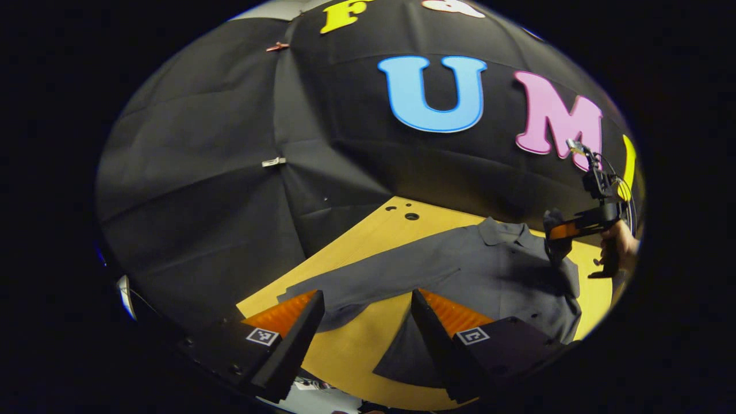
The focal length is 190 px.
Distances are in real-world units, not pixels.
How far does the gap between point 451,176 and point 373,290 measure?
481 millimetres

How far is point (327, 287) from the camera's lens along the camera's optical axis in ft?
1.216

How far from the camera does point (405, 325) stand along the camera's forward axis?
27.5cm

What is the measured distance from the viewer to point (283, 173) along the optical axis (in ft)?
2.239

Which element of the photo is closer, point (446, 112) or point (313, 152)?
point (446, 112)

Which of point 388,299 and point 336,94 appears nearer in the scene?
point 388,299

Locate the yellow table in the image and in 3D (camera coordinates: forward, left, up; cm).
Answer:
(356,345), at (23.8, 1.9, -26.2)

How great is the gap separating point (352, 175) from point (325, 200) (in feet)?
0.572

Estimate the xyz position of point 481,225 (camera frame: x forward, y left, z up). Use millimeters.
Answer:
(545, -392, -53)

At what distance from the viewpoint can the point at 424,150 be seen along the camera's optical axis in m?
0.572

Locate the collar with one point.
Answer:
[505,230]

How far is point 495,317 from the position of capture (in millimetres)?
244

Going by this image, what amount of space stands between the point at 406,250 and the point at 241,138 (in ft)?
2.389

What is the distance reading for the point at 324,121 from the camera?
68.3 cm

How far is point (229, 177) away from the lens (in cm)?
53.4

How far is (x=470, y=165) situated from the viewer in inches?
20.11

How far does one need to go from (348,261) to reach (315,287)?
120 mm

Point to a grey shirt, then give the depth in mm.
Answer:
(459,271), 392 mm

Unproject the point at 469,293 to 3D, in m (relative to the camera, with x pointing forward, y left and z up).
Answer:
(0.324, -0.225, -0.204)

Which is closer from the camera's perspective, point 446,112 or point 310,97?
point 446,112
